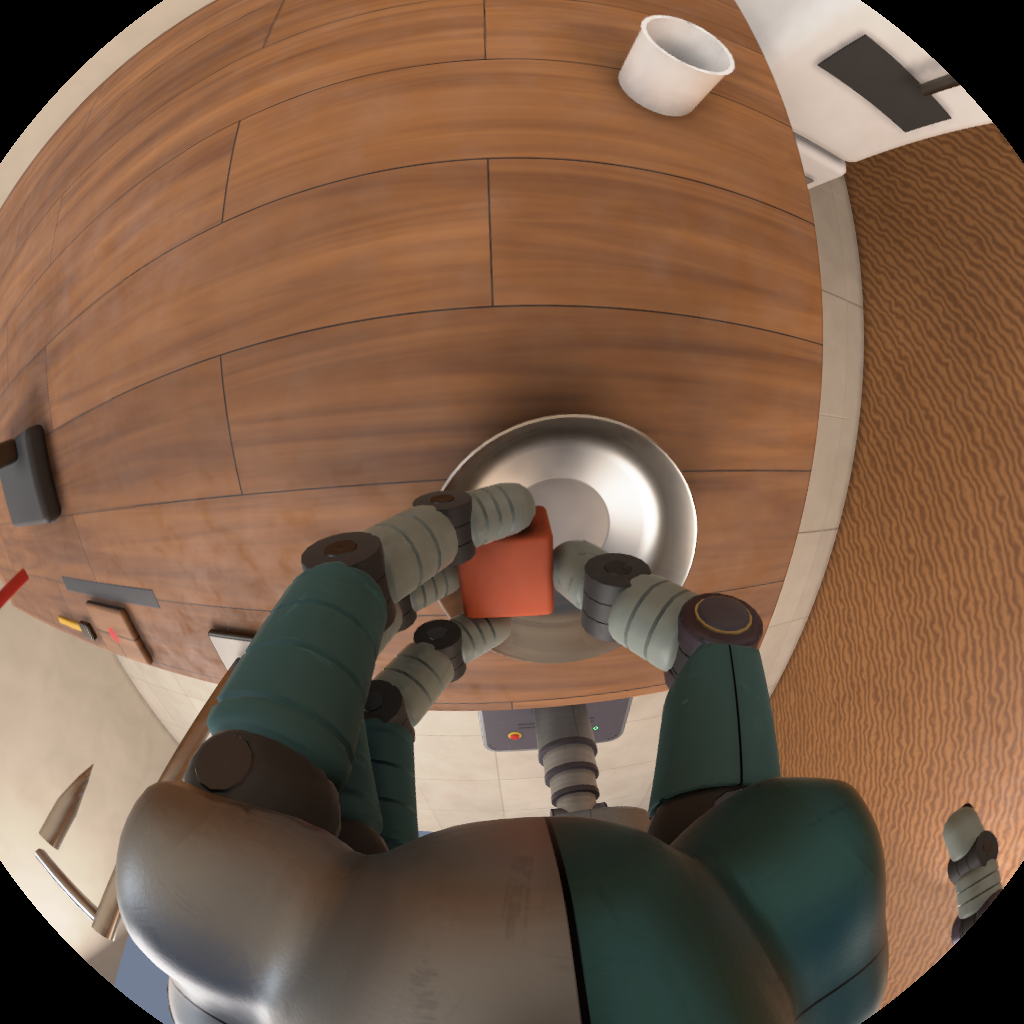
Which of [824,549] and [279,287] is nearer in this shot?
[279,287]

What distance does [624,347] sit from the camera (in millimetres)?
235

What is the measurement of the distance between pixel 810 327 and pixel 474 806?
108.03 inches

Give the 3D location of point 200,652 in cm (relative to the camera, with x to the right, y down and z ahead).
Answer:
(-39.0, 17.6, 32.9)

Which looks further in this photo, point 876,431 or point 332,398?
point 876,431

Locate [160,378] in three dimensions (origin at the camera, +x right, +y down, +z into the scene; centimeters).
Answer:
(-31.9, -12.1, 21.5)

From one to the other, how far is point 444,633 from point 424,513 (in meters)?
0.08

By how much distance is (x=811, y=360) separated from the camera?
0.24 meters

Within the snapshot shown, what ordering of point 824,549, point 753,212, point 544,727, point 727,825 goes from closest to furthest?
point 727,825
point 753,212
point 544,727
point 824,549

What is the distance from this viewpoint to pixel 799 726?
4.445 feet

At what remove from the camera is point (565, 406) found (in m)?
0.25

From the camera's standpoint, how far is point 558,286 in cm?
21.8

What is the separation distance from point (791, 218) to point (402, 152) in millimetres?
323

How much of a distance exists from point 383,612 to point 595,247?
0.835ft

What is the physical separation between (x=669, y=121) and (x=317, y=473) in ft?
1.33

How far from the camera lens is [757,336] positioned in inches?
9.06

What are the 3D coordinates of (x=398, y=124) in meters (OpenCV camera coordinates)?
(-0.084, -0.288, 0.160)

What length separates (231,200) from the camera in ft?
0.54

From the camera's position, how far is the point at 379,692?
143mm

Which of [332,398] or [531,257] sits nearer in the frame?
[531,257]

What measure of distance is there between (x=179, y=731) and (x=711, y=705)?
356.5 cm

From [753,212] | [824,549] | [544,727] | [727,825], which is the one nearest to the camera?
[727,825]

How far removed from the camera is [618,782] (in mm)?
1868
